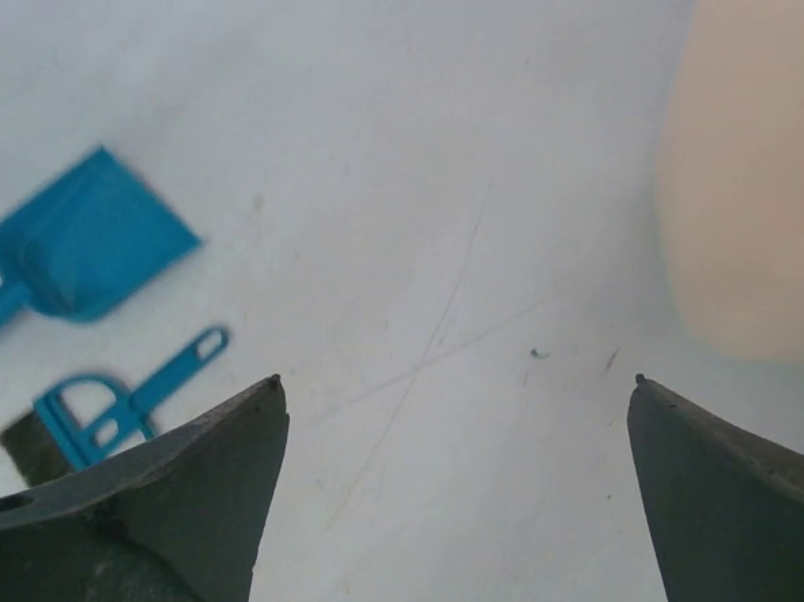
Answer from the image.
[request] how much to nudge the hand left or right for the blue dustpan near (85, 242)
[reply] Roughly 28.4 centimeters to the left.
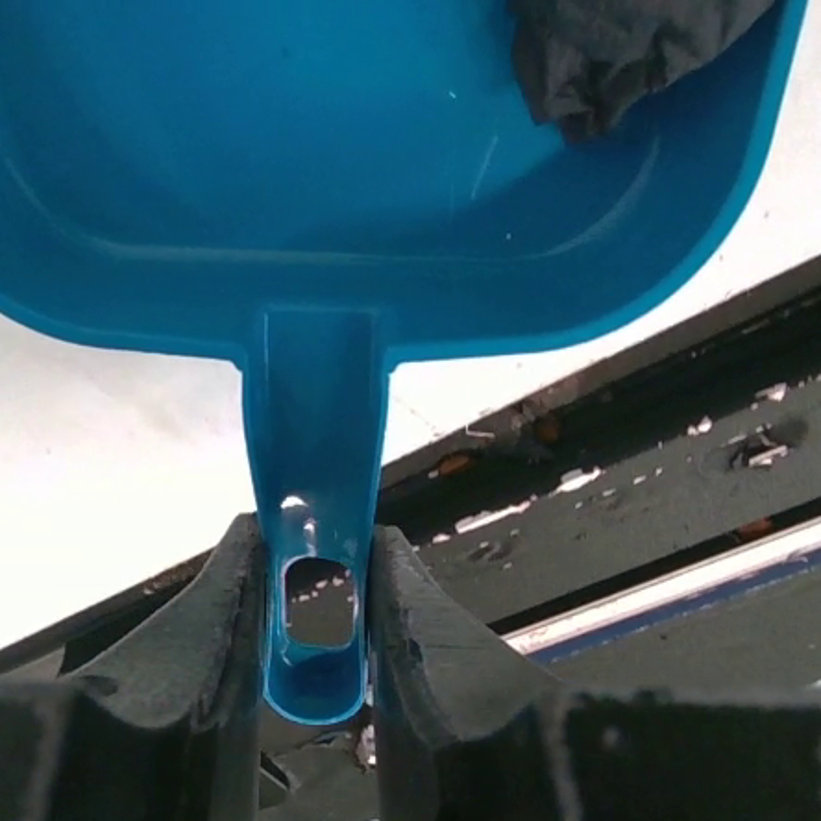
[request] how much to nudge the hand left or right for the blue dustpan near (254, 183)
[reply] Roughly 1.2 centimeters to the left.
